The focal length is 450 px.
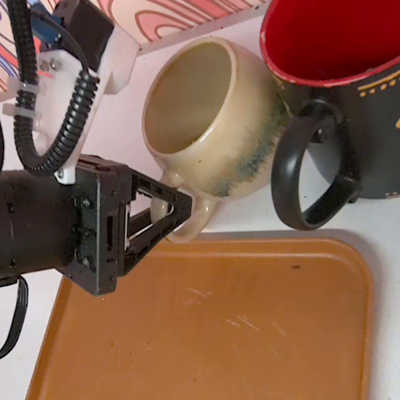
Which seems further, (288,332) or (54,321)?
(54,321)

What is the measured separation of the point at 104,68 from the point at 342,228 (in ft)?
0.610

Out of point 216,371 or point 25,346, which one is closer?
point 216,371

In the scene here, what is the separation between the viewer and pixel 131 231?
30.5cm

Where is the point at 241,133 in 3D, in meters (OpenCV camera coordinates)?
(0.024, -0.038, 0.303)

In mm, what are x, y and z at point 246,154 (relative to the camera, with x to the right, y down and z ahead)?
(28, -27, 311)

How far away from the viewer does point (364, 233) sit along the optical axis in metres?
0.315

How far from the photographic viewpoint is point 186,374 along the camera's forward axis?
0.318 metres

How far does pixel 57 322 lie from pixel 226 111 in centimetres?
23.9

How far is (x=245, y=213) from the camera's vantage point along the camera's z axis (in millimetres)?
367

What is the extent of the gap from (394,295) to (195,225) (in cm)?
14.5

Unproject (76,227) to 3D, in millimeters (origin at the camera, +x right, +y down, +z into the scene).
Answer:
(-72, 16, 250)

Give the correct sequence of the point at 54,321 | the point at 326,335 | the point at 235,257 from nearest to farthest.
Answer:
1. the point at 326,335
2. the point at 235,257
3. the point at 54,321

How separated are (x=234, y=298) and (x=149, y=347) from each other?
0.252 feet

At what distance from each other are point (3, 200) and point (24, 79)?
0.197 feet

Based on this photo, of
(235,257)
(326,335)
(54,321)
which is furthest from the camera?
(54,321)

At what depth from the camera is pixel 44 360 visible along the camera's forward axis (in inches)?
14.95

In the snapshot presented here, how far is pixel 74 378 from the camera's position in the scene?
362mm

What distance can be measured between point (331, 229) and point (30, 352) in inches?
11.34

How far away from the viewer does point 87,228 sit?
0.795 ft

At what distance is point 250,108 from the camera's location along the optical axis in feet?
0.985

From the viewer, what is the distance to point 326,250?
12.40 inches
